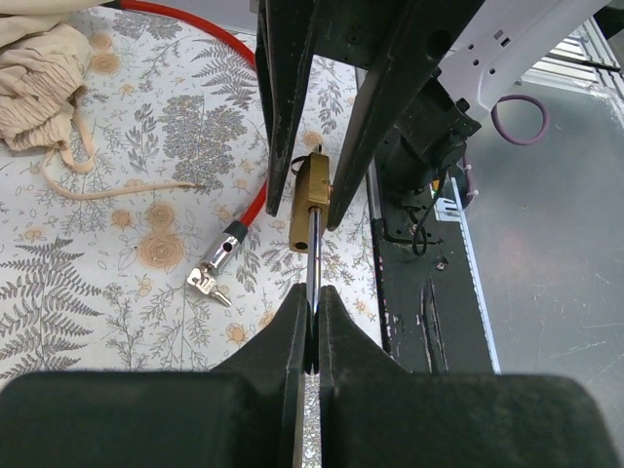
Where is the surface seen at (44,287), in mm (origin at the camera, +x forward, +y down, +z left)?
(393, 50, 250)

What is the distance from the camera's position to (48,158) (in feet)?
1.484

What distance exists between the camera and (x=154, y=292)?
0.414 meters

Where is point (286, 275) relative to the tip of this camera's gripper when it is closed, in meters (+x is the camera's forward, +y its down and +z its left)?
(0.306, 0.025, 0.029)

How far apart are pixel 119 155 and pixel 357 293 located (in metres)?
0.311

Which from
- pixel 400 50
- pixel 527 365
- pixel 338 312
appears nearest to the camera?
pixel 338 312

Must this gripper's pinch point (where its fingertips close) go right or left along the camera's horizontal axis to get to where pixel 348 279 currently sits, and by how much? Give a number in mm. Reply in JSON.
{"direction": "right", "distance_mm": 40}

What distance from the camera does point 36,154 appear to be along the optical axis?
45.7 centimetres

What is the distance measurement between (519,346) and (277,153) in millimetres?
435

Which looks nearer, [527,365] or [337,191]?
[337,191]

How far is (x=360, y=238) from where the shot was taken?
1.642 feet

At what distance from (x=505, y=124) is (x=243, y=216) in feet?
1.520

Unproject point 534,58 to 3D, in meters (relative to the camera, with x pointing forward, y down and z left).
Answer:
(0.392, -0.166, -0.212)

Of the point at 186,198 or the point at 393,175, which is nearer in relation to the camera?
the point at 186,198

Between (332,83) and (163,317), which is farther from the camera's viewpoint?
(332,83)

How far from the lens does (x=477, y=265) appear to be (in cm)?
51.5

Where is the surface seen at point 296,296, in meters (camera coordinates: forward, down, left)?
(0.127, 0.019, 0.004)

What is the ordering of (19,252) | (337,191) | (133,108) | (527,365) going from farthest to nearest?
(133,108), (527,365), (19,252), (337,191)

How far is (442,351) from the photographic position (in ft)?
1.474

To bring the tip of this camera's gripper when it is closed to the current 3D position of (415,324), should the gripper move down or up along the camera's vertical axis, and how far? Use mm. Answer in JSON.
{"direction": "down", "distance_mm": 79}

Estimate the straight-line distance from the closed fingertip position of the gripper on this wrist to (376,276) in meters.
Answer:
0.344

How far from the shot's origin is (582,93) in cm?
76.9

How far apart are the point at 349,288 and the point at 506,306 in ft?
0.646

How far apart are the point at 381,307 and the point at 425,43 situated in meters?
0.363

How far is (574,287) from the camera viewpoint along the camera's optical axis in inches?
21.10

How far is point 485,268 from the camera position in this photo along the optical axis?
516mm

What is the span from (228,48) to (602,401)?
65.9 cm
